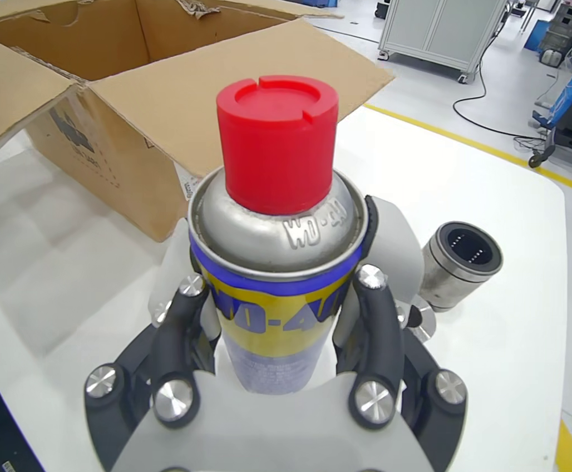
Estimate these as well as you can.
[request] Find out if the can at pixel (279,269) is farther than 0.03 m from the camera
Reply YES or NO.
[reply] YES
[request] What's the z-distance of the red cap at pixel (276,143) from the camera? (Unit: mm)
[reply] About 63 mm
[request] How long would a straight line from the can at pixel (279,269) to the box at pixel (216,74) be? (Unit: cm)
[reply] About 16.3 cm
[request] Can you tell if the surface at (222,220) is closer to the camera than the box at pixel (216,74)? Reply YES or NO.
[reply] YES
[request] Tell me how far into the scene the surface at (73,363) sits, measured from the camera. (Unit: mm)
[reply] About 201 mm
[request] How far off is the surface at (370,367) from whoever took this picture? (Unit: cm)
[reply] About 6.7 cm
